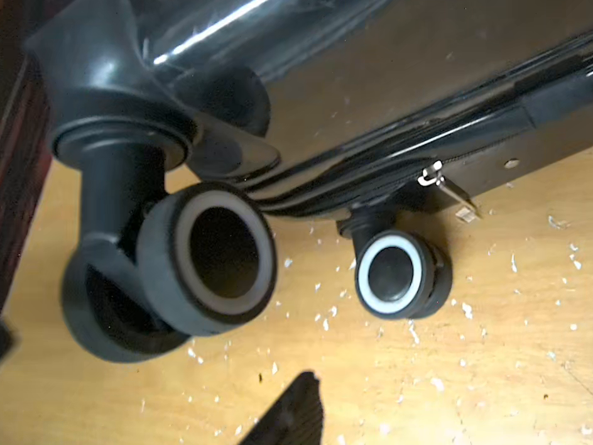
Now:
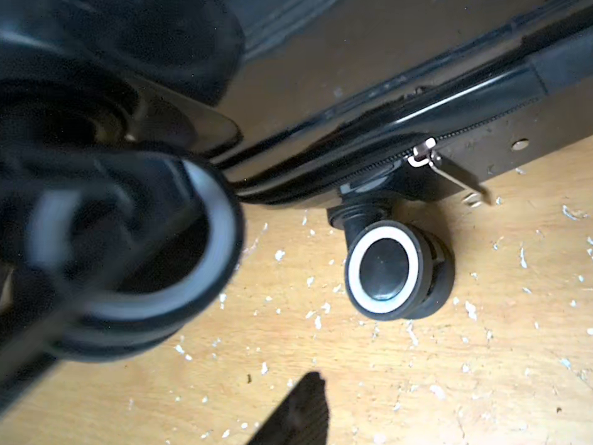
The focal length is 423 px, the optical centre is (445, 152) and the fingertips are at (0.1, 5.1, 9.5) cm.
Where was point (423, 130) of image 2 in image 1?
[431, 155]
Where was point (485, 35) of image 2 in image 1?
[485, 82]
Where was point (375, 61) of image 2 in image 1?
[394, 103]
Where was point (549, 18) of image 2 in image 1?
[537, 68]
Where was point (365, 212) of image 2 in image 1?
[372, 223]
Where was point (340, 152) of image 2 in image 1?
[359, 173]
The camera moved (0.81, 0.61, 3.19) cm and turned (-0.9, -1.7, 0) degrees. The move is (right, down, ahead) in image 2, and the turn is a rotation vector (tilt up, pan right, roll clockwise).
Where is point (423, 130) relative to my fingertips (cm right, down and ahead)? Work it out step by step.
In image 1: (431, 155)
Lens distortion: small
With the camera's turn undone = (431, 155) rotated by (0.9, 1.7, 0) degrees = (444, 148)
Disparity in x = 444 - 423 = 21 px
Pixels from centre = 444 - 445 = -1 px
Depth = (focal length · move right - pixels from centre · move ahead) / disparity = (423 · 0.81 - (-1) · 3.19) / 21 = (342.63 - (-3.19)) / 21 = 345.82 / 21 = 16.5 cm
Right of the camera = (x - centre x) · depth / focal length = (423 - 445) · 16.5 / 423 = -0.9 cm
Down from the camera = (y - centre y) · depth / focal length = (130 - 152) · 16.5 / 423 = -0.9 cm
Offset = (right, down, depth) - fingertips = (-0.9, -0.9, 16.5) - (0.1, 5.1, 9.5) = (-1.0, -6.0, 7.0) cm
Between the fingers? no
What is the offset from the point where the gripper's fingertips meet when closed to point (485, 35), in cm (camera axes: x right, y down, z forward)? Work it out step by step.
In image 1: (485, 82)
Lens distortion: small
With the camera's turn undone = (485, 82) rotated by (0.9, 1.7, 0) degrees = (498, 75)
Disparity in y = 75 - 35 = 40 px
Pixels from centre = 75 - 152 = -77 px
Depth = (focal length · move down - pixels from centre · move ahead) / disparity = (423 · 0.61 - (-77) · 3.19) / 40 = (258.03 - (-245.63)) / 40 = 503.66 / 40 = 12.6 cm
Right of the camera ≈ 1.2 cm
Down from the camera ≈ -3.2 cm
Offset = (right, down, depth) - fingertips = (1.2, -3.2, 12.6) - (0.1, 5.1, 9.5) = (1.1, -8.3, 3.1) cm
Between the fingers? no
